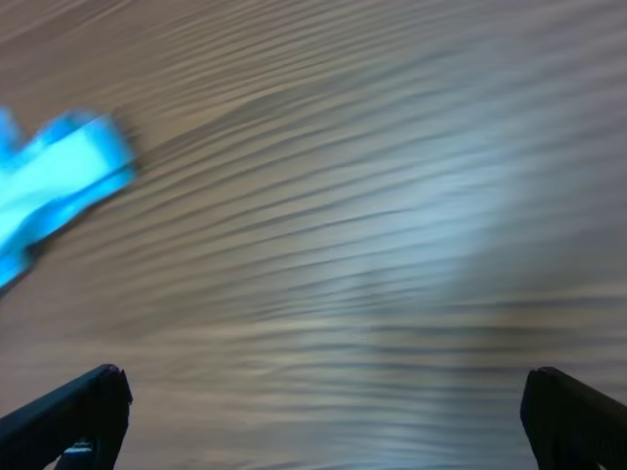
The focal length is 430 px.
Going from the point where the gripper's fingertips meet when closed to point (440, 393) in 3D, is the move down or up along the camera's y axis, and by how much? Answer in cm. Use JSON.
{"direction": "down", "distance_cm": 3.9}

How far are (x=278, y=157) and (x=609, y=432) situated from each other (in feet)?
0.612

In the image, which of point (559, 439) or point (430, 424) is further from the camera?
point (430, 424)

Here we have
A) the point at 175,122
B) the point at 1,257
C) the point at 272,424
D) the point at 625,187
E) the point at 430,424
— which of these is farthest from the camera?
the point at 1,257

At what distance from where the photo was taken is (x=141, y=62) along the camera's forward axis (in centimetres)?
25.8

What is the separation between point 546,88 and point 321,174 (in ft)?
0.357

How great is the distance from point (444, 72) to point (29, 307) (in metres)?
0.293

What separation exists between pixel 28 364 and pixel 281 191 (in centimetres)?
21.3

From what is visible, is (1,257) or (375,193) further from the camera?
(1,257)

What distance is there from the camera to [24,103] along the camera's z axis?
0.292 metres

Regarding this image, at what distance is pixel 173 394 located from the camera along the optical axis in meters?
0.244

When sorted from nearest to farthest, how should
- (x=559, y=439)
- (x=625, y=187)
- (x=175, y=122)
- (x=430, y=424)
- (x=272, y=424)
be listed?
1. (x=559, y=439)
2. (x=625, y=187)
3. (x=430, y=424)
4. (x=272, y=424)
5. (x=175, y=122)

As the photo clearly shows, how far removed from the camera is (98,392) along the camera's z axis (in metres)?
0.084

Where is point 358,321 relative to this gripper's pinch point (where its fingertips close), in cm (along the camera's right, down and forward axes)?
(2.0, 0.8, 11.3)

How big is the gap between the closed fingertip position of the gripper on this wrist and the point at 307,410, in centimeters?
13.3

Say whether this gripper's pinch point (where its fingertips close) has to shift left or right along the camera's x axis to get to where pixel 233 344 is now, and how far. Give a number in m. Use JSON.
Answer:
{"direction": "left", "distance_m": 0.046}

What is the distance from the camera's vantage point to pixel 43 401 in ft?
0.241

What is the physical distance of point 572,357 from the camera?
0.175 metres

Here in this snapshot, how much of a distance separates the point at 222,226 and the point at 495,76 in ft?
0.511

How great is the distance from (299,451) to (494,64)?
8.26 inches

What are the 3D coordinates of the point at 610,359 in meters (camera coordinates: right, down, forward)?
(0.123, 0.051, 0.170)

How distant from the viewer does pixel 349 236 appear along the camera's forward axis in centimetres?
21.0

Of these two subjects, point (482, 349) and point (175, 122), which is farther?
point (175, 122)

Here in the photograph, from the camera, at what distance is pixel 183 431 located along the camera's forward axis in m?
0.241

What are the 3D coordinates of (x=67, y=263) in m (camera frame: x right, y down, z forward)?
(-0.158, 0.018, 0.274)

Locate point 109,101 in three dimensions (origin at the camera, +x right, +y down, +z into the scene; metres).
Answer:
(-0.127, -0.084, 0.266)

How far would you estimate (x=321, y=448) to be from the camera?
0.699ft
